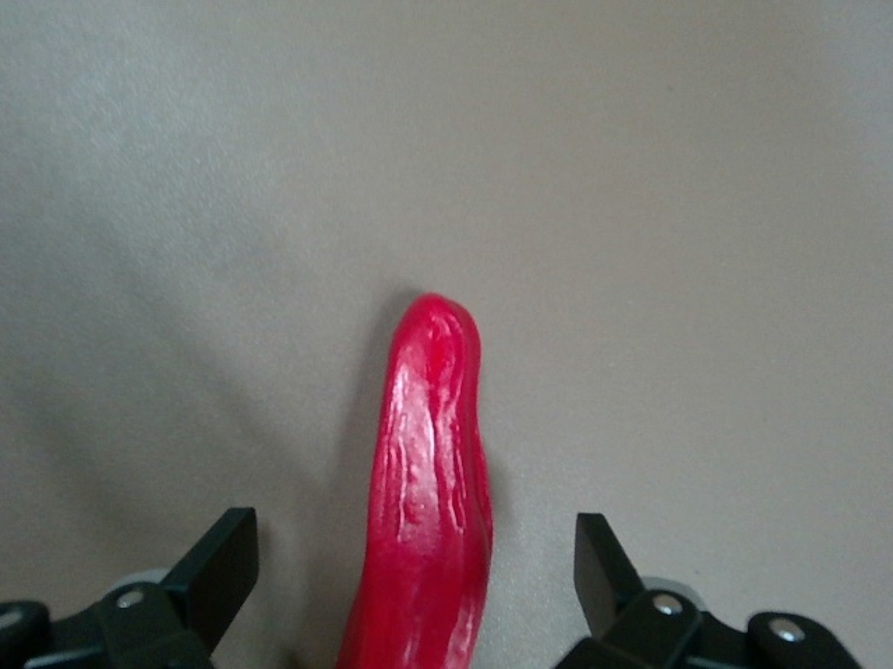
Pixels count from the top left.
1. The chili at x=434, y=462: lateral and vertical shift needed to align the TCP in cm? Roughly is fine. Don't use digits.
right by one centimetre / up by three centimetres
